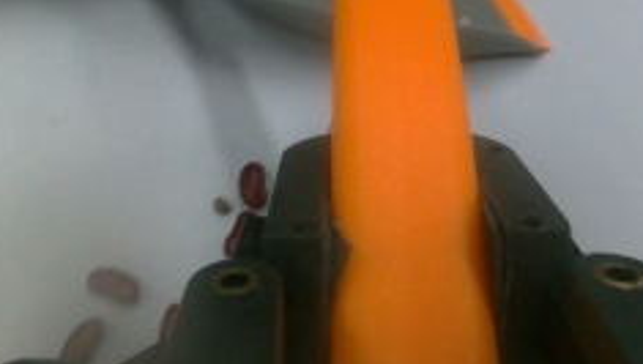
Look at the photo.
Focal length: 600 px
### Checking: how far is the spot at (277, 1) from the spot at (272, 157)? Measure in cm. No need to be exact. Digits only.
6

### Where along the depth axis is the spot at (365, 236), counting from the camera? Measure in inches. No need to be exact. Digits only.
3

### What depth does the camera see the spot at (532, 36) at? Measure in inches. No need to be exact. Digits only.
10

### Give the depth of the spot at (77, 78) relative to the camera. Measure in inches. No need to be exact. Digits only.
8

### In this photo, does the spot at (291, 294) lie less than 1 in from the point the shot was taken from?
no

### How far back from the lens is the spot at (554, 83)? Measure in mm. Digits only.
232

